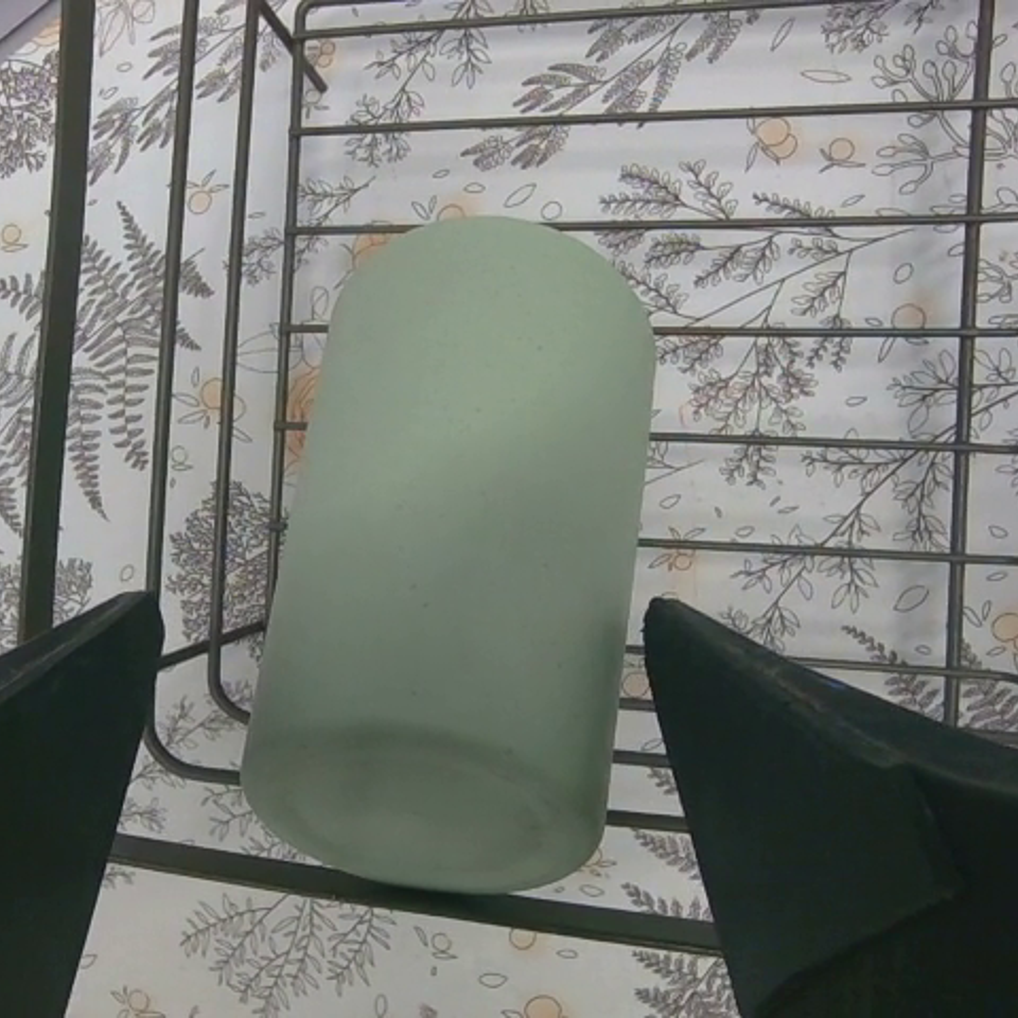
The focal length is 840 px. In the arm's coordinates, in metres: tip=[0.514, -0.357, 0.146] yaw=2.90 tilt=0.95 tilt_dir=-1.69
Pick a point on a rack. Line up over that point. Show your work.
Rack: pixel (548, 917)
Spot straight below the gripper: (399, 617)
Offset right in the picture: about 0.026 m
Offset up in the picture: about -0.054 m
Picture right, in the arm's axes = (cos(yaw), sin(yaw)) = (cos(2.90), sin(2.90)) = (-0.971, 0.239)
Picture up, in the arm's axes = (-sin(yaw), cos(yaw)) = (-0.239, -0.971)
Move = offset right * picture right + offset up * picture up = 0.026 * (-0.971, 0.239) + (-0.054) * (-0.239, -0.971) = (-0.012, 0.059) m
Goal = tip + move = (0.514, -0.357) + (-0.012, 0.059) = (0.502, -0.298) m
Length of the move = sqrt((-0.012)^2 + 0.059^2) = 0.060 m
Already lined up (within 0.02 m)? 0.060 >= 0.02, so no
